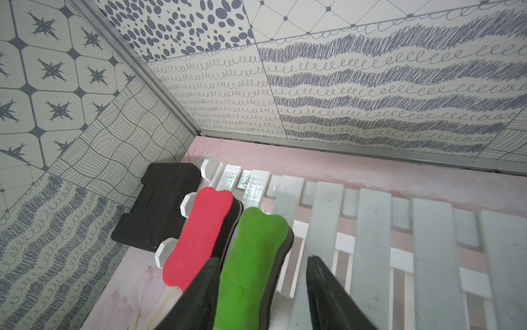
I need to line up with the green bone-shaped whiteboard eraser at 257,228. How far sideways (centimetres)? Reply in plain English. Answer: The left/right displacement of the green bone-shaped whiteboard eraser at 257,228 relative to the tool tip is 0.3cm to the left.
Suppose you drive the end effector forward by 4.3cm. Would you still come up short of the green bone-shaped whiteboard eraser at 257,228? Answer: No
